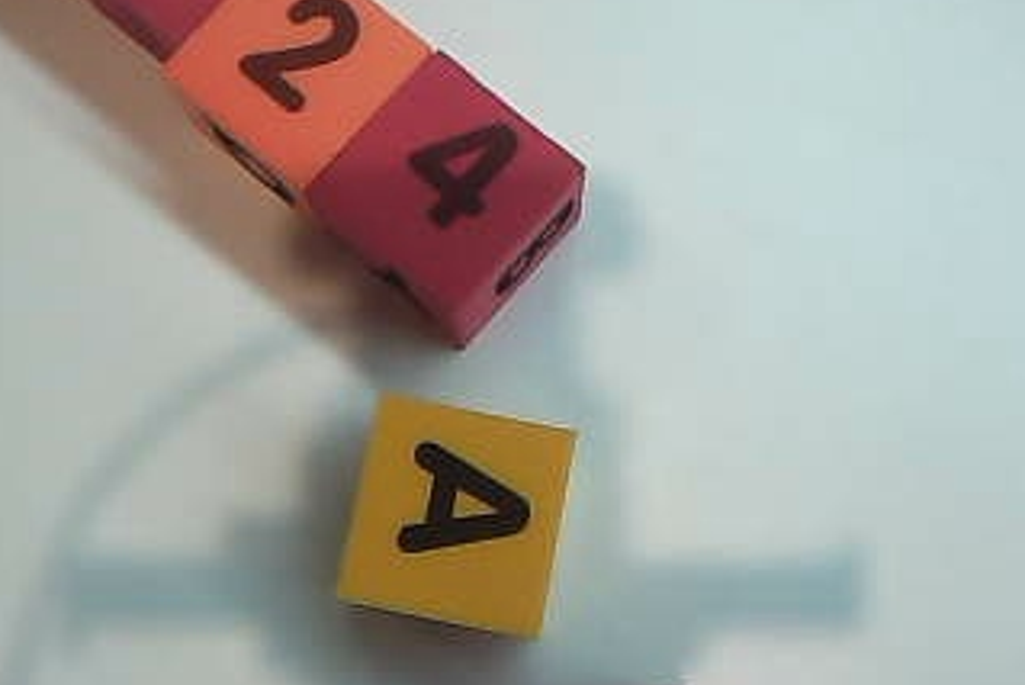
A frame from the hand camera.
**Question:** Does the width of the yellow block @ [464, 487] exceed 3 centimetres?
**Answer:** Yes.

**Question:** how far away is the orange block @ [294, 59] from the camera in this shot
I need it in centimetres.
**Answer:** 37.4 centimetres.

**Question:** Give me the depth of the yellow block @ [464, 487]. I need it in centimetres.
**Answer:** 34.9 centimetres.

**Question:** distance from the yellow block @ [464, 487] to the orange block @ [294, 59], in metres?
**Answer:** 0.117 metres.

